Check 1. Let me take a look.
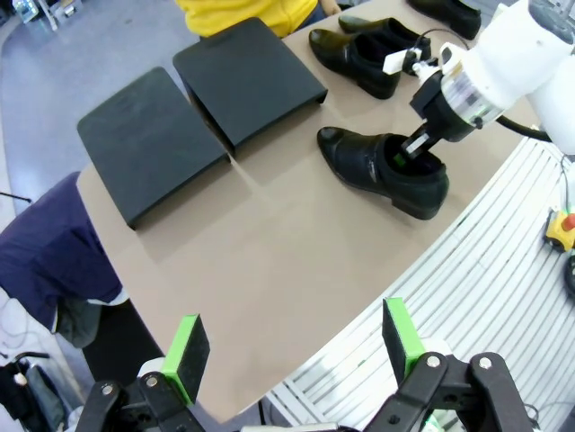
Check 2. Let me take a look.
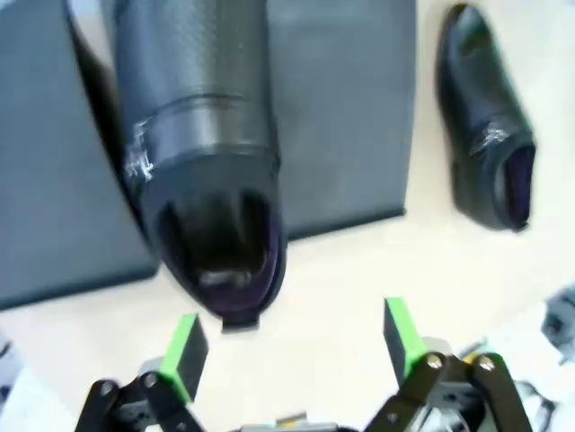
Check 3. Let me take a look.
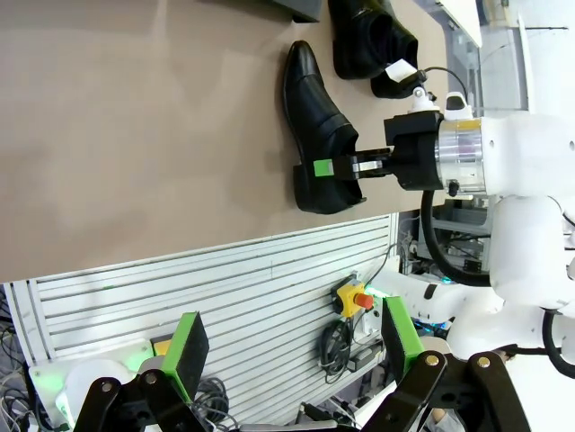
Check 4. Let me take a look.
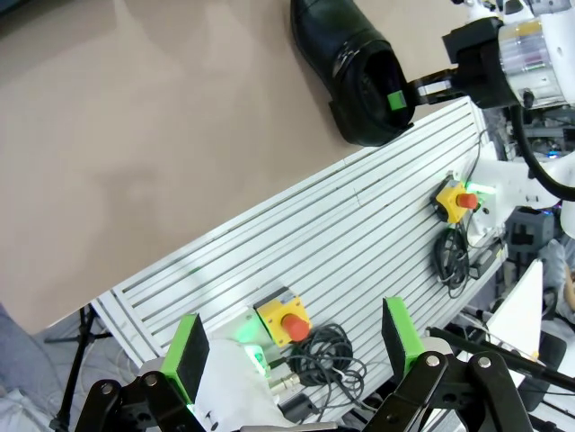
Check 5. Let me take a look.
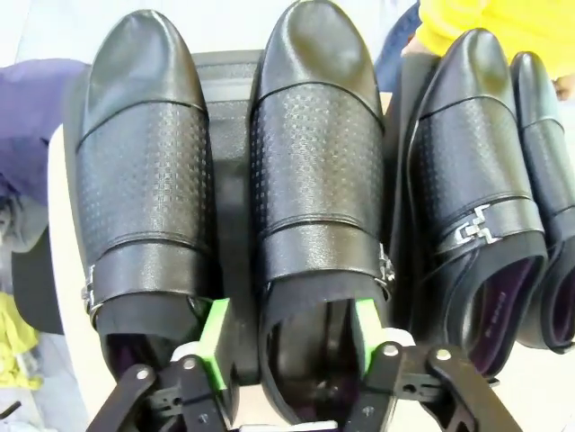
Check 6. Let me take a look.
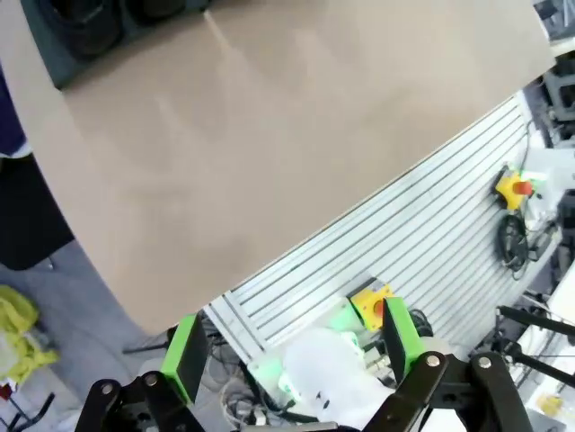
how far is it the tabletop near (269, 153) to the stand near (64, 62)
Straight line: 29.9 centimetres.
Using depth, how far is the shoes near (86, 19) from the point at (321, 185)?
The distance is about 36.6 centimetres.
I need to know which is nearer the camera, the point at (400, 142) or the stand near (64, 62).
I'd say the stand near (64, 62).
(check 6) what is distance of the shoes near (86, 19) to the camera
That's 22.1 centimetres.
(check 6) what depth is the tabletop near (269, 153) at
About 43.9 centimetres from the camera.
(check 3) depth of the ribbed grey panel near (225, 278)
Around 63.8 centimetres.
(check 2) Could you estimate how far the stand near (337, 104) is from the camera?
About 22.3 centimetres from the camera.
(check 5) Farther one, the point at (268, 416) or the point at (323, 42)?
The point at (268, 416) lies farther out.
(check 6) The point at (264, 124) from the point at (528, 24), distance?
Best guess: 82.0 centimetres.
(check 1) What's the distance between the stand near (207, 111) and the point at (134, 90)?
Around 16.4 centimetres, point to point.
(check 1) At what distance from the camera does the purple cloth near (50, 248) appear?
Close to 80.9 centimetres.
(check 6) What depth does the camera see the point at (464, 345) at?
Its depth is about 79.0 centimetres.
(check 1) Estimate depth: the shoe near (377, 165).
It's about 49.7 centimetres away.
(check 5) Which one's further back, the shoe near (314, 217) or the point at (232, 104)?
The point at (232, 104) is more distant.
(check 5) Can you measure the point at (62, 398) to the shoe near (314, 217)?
~160.7 centimetres
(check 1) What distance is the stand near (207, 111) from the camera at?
The camera is 56.7 centimetres from the stand near (207, 111).
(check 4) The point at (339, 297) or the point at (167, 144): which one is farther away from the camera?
The point at (339, 297) sits farther back.
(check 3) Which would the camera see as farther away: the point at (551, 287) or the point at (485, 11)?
That's the point at (485, 11).
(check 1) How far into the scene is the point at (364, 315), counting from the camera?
The camera is 62.9 centimetres from the point at (364, 315).
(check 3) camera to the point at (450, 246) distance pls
259.7 centimetres or so.
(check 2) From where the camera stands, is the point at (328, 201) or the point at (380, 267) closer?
The point at (328, 201) is nearer.
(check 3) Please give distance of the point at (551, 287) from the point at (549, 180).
Around 12.3 centimetres.
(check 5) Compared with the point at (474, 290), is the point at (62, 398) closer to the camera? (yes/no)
no
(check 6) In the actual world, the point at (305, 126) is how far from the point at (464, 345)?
That's roughly 75.4 centimetres.
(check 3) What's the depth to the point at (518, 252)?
About 29.7 centimetres from the camera.
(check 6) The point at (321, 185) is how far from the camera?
About 46.6 centimetres from the camera.
